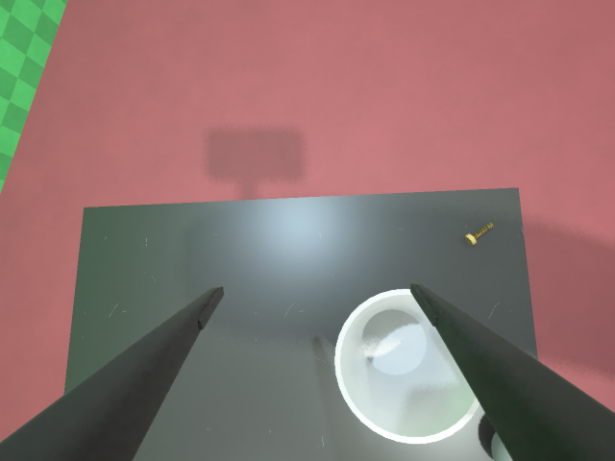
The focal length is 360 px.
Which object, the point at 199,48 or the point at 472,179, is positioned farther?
the point at 199,48

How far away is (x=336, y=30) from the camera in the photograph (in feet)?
1.154

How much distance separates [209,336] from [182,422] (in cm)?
7.4

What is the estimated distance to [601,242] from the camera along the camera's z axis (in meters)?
0.284

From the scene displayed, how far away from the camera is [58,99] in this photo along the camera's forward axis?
387mm

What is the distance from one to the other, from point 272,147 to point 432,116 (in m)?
0.149

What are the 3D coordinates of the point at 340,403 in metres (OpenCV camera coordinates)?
(0.027, 0.141, 0.292)

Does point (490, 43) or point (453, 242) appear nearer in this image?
point (453, 242)

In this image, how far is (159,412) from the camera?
0.312 metres

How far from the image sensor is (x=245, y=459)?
0.969ft

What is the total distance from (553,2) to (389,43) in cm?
14.8

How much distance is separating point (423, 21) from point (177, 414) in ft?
1.384

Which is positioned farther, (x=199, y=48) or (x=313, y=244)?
(x=199, y=48)

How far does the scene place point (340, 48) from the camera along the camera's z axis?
348 mm

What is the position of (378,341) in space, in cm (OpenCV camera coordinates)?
(5.8, 9.0, 29.2)

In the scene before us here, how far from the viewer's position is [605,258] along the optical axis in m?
0.282

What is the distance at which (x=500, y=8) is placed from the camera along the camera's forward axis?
0.331 metres
